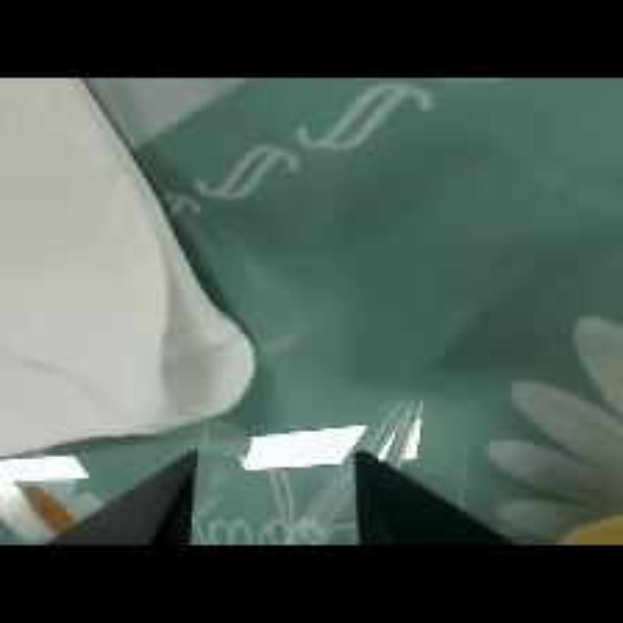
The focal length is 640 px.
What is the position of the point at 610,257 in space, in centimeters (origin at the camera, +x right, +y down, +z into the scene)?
(7.2, -1.9, 13.5)

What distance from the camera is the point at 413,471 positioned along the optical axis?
0.660 ft

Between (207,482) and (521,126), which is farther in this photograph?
(207,482)

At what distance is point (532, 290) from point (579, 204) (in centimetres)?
2.3

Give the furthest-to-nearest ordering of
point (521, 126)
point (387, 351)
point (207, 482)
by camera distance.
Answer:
point (207, 482)
point (387, 351)
point (521, 126)

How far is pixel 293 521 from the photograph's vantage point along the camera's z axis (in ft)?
0.825

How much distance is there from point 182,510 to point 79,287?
0.113m

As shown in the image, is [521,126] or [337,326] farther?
[337,326]

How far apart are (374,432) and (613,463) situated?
0.221ft

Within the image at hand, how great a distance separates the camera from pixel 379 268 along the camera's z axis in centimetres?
16.8

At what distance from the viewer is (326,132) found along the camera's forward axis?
0.513 feet

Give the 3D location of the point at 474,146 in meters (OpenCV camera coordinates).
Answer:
(0.044, -0.044, 0.139)

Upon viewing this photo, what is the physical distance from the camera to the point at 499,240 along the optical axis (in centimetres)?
14.7

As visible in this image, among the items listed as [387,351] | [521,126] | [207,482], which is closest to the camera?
[521,126]

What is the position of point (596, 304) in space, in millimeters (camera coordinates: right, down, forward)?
(72, -9, 142)

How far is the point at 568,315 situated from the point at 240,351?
4.06 inches

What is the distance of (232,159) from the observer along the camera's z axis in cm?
17.6

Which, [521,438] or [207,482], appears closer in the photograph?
[521,438]

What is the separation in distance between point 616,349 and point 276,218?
9.1cm

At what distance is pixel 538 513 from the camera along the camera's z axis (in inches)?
7.16

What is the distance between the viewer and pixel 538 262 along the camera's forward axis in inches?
5.70

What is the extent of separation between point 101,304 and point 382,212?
0.419 feet

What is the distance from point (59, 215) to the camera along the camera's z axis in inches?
9.12
